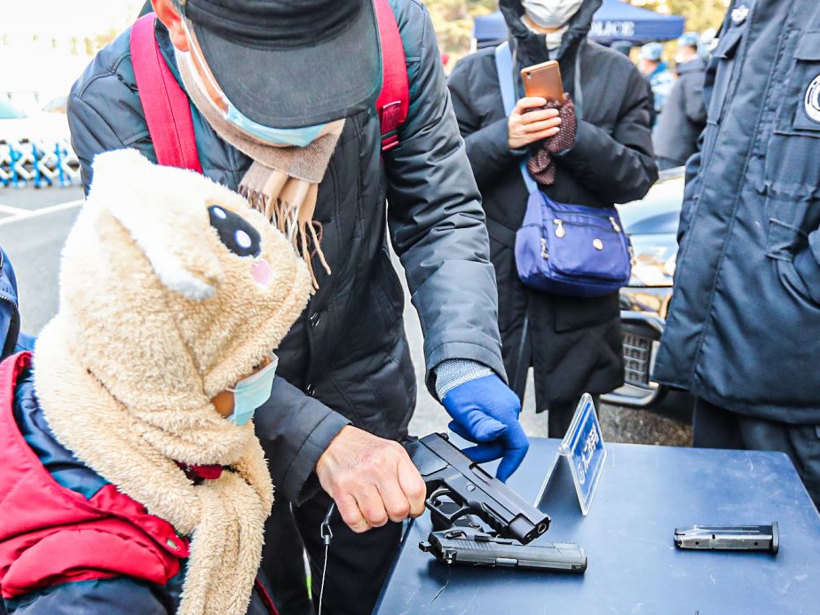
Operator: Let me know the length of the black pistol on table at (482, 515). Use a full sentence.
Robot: The longest visible dimension of the black pistol on table at (482, 515) is 19.3 centimetres.
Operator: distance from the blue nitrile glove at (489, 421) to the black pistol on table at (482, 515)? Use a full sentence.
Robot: The direct distance between the blue nitrile glove at (489, 421) and the black pistol on table at (482, 515) works out to 12.6 centimetres.
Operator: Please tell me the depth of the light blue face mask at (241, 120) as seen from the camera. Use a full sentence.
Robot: Seen from the camera, the light blue face mask at (241, 120) lies at a depth of 96.0 centimetres.
